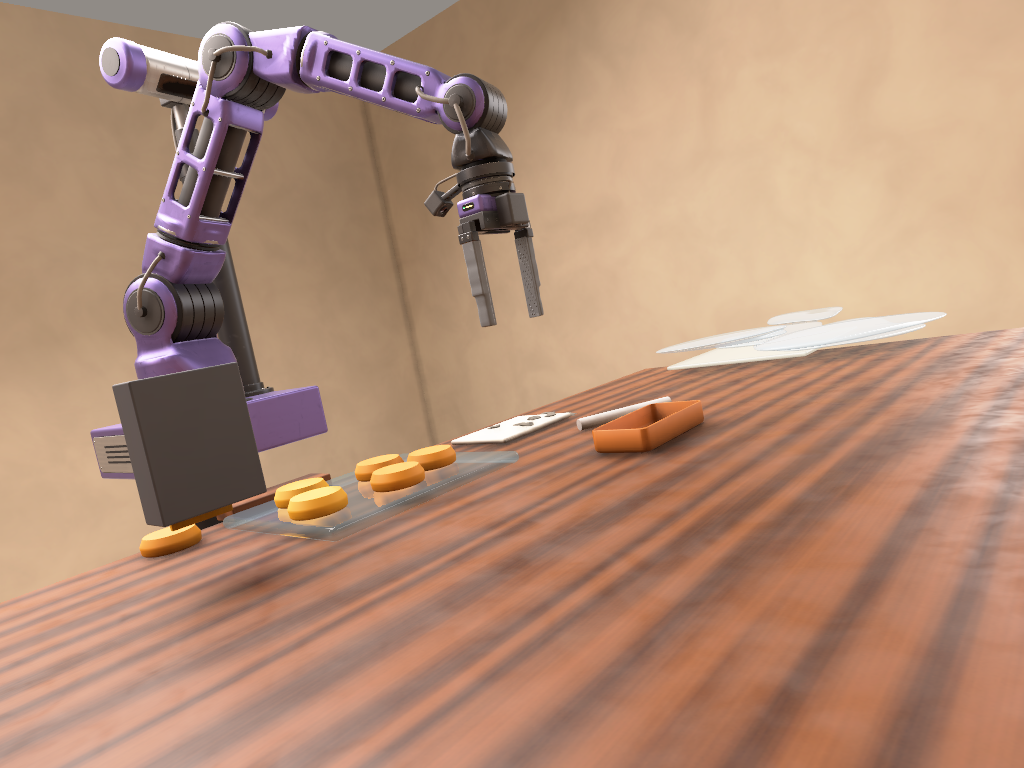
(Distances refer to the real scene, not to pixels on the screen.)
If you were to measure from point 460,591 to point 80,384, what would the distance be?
3.248 m

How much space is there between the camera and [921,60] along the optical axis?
2523 mm

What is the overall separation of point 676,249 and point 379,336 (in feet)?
6.602

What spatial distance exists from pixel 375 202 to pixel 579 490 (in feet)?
13.411

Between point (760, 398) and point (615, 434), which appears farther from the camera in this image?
point (760, 398)

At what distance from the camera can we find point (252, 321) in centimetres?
376.7

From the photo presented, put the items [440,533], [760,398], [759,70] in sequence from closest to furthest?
1. [440,533]
2. [760,398]
3. [759,70]

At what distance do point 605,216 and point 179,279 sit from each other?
277.3cm

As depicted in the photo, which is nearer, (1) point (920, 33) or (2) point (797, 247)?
(1) point (920, 33)

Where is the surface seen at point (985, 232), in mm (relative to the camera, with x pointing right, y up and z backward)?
(1720, 550, -2501)

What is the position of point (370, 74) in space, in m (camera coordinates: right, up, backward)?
(-0.172, 0.375, -0.835)

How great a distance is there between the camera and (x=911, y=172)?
261.1cm

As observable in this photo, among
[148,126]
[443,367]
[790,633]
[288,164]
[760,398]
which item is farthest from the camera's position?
[443,367]

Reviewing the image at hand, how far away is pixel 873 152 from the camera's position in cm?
267.8

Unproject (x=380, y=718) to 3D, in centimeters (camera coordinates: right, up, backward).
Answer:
(-6.7, -17.2, -35.3)

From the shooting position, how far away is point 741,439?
0.797 metres

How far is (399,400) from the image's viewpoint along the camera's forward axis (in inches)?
176.68

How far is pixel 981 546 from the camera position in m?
0.414

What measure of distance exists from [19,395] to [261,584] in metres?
3.004

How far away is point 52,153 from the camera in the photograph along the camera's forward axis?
10.207 ft

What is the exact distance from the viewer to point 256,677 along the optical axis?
42.7 cm

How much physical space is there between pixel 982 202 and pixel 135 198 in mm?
3654

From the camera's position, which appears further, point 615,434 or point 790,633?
point 615,434
